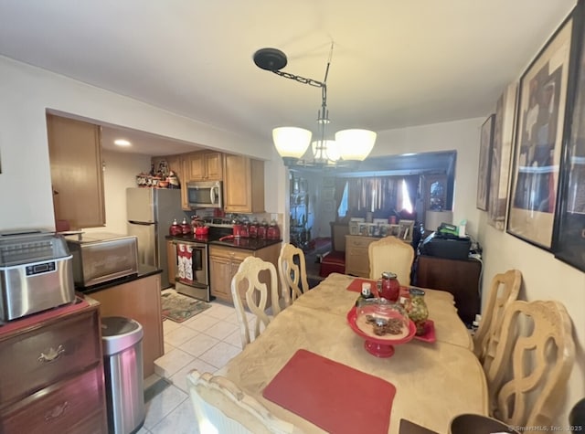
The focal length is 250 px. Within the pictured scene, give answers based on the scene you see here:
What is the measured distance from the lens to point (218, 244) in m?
3.33

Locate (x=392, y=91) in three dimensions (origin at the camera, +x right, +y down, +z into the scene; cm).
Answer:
(73, -92, 181)

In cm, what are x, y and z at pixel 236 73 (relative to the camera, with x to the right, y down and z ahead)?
(-35, -89, 153)

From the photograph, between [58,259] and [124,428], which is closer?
[58,259]

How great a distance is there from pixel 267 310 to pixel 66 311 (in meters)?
2.32

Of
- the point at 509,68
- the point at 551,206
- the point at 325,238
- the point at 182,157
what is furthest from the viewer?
the point at 325,238

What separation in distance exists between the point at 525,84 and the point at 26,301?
113 inches

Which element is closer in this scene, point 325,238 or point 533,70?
point 533,70

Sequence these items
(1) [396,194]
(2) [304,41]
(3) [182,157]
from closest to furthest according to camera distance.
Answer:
(2) [304,41], (3) [182,157], (1) [396,194]

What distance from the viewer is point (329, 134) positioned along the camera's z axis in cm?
307

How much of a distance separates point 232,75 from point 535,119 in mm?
1680

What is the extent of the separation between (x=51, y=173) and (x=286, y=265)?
1.75m

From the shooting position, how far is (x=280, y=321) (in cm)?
150

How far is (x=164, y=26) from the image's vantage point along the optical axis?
1.10m

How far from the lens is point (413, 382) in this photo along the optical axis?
3.34ft

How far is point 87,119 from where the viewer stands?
5.58ft

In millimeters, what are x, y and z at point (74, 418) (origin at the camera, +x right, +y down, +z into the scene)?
(-1168, 1082, 1317)

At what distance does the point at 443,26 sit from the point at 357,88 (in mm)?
682

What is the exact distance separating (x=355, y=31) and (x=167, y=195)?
3545 mm

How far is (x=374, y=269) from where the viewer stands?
7.85 ft

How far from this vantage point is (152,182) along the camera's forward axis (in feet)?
13.2

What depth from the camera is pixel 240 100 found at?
1.96 meters

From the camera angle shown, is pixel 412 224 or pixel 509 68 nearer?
pixel 509 68
